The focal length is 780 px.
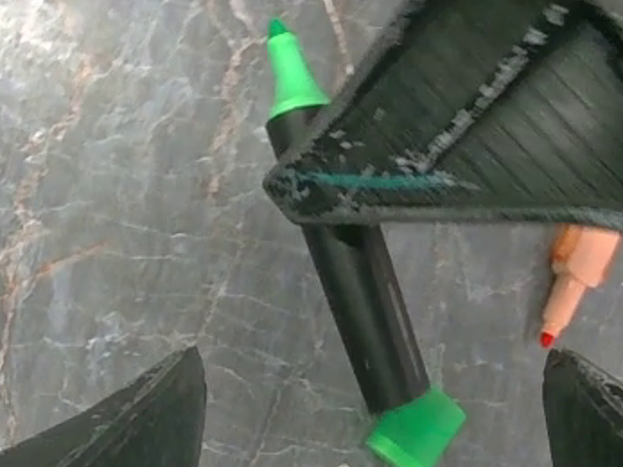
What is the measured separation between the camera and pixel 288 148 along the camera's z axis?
177 millimetres

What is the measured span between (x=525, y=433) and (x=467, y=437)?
0.03 m

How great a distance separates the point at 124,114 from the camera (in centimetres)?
24.8

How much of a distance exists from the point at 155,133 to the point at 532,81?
14.0 centimetres

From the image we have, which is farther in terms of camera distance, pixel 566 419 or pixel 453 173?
pixel 453 173

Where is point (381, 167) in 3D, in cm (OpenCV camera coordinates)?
(1.5, -1.4, 16.2)

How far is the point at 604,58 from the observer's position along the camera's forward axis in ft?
0.45

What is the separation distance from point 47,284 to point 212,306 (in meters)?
0.05

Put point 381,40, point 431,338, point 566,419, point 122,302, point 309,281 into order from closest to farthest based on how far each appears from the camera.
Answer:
point 566,419
point 381,40
point 122,302
point 309,281
point 431,338

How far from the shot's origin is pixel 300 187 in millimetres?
173

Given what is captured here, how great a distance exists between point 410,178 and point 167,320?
0.12 m

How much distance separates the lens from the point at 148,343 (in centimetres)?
24.7

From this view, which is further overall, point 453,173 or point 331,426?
point 331,426

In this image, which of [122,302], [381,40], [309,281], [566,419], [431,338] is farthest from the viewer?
[431,338]

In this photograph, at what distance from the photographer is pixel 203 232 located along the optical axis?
0.26 metres

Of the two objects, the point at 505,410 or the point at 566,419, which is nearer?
the point at 566,419

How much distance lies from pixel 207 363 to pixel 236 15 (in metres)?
0.12

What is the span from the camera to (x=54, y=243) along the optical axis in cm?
23.7

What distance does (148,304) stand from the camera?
0.813 ft

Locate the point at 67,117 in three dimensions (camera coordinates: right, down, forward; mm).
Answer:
(-72, -34, 241)

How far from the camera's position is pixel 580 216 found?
14.1cm

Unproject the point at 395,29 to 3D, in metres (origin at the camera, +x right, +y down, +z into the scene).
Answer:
(0.017, -0.039, 0.151)

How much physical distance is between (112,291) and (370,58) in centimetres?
12.5
